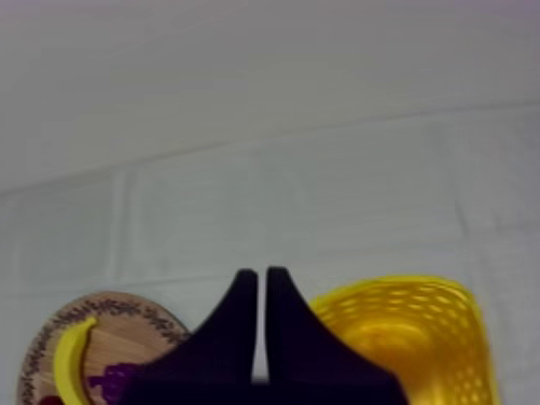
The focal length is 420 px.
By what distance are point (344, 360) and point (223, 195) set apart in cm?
50.6

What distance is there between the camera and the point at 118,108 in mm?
568

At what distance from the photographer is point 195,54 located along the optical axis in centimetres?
50.3

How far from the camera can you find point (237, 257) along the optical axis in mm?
523

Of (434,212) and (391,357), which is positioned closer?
(391,357)

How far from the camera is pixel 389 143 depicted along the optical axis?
56.1cm

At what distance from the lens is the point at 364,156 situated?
560mm

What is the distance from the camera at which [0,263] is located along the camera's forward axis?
60.8 cm

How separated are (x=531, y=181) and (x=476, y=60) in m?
0.181

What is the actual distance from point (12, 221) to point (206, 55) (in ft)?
1.513

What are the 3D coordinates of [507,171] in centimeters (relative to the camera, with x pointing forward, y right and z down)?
(50.0, 31.9, -4.2)

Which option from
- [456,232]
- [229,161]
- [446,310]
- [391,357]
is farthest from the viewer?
[229,161]

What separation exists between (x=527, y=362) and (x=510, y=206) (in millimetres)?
201

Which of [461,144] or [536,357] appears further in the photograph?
[461,144]

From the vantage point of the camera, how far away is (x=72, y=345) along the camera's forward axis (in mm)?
476

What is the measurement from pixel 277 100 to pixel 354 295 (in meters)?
0.305

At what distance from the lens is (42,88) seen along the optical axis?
0.528 metres

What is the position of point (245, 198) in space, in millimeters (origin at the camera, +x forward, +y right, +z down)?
(566, -33, -5)

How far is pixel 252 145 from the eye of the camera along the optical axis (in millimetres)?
608

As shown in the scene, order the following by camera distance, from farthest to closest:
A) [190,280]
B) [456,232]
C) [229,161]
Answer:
[229,161] > [190,280] > [456,232]

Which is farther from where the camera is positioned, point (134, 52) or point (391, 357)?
point (134, 52)

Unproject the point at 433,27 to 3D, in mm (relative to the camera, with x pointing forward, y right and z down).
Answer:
(467, 205, -221)

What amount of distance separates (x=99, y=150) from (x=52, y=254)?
0.184m
